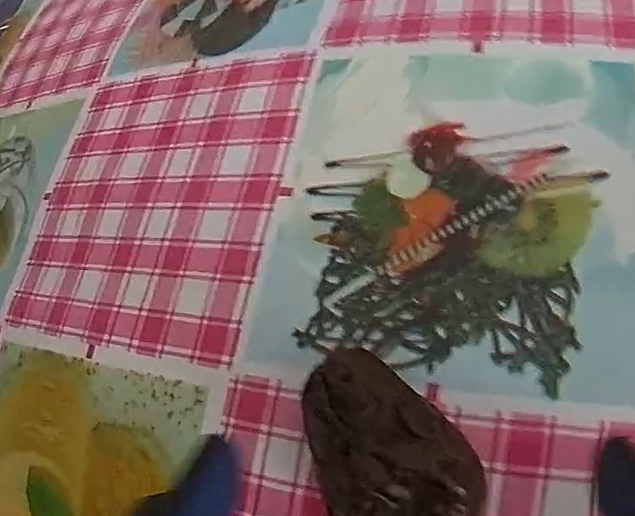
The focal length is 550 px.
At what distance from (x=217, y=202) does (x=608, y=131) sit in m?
0.136

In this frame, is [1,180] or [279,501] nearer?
[279,501]

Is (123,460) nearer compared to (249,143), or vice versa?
(123,460)

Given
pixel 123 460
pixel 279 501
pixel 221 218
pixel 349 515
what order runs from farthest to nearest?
pixel 221 218 → pixel 123 460 → pixel 279 501 → pixel 349 515

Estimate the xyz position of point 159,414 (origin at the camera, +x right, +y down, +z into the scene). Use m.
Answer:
(-0.053, 0.050, 0.168)

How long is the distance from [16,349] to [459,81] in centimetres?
20.5

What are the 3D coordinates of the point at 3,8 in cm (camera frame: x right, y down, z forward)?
(-29.4, -22.6, 39.8)

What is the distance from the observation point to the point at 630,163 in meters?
0.146

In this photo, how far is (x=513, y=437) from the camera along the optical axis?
128 millimetres

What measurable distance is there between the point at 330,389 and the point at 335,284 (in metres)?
0.040

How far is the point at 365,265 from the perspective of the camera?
0.164 metres

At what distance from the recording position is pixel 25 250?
22.9cm

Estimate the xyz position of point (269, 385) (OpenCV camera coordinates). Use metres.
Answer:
(-0.015, 0.038, 0.159)

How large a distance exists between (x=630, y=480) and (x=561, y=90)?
0.130 metres

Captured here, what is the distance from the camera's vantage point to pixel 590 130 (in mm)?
154

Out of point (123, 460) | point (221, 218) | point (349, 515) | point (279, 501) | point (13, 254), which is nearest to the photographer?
point (349, 515)

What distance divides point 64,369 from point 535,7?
8.86 inches

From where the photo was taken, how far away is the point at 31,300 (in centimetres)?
21.3

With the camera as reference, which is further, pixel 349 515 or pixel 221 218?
pixel 221 218

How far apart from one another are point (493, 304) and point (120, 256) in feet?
0.456

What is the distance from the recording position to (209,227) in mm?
191

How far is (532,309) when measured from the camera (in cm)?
14.0

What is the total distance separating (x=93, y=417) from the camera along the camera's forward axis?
17.7 cm
